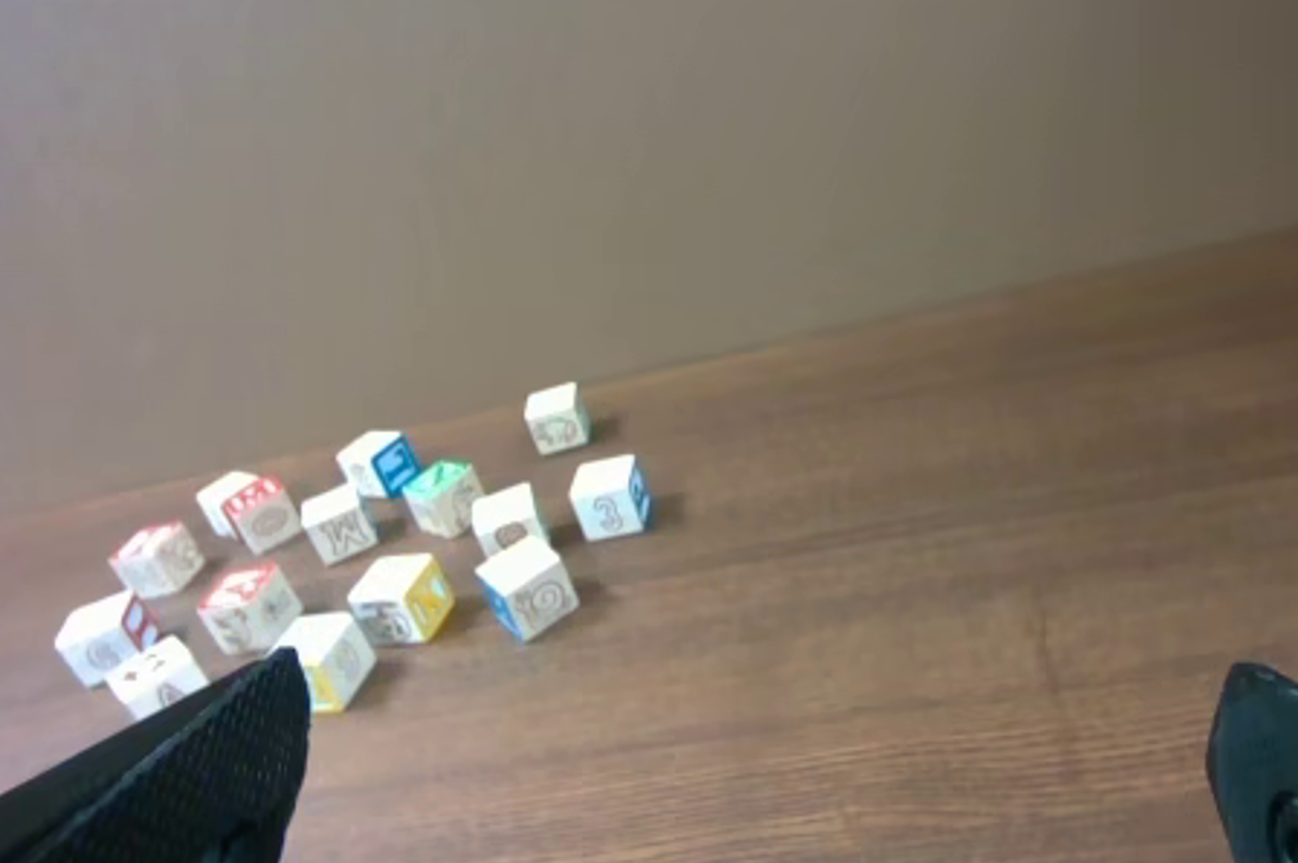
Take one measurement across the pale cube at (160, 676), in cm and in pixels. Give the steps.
Physical size ~ 3.5 cm
Opposite edges: (123, 699), (192, 657)
Size in pixels = sqrt((192 - 123)**2 + (699 - 657)**2) = 81 px
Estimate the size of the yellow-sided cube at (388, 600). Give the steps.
Physical size ~ 4.4 cm
Opposite edges: (352, 605), (452, 593)
Size in pixels = sqrt((452 - 352)**2 + (605 - 593)**2) = 101 px
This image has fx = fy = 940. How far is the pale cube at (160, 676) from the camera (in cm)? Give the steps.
Depth = focal length * physical size / size in pixels = 940 * 3.5 / 81 = 40.6 cm
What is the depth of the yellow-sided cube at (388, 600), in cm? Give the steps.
Depth = focal length * physical size / size in pixels = 940 * 4.4 / 101 = 41.0 cm
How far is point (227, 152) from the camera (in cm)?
58.2
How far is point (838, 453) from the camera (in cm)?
48.7
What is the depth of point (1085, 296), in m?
0.577
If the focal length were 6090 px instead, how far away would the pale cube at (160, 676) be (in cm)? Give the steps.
Depth = focal length * physical size / size in pixels = 6090 * 3.5 / 81 = 263.1 cm
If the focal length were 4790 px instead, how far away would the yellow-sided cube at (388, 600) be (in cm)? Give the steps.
Depth = focal length * physical size / size in pixels = 4790 * 4.4 / 101 = 208.7 cm
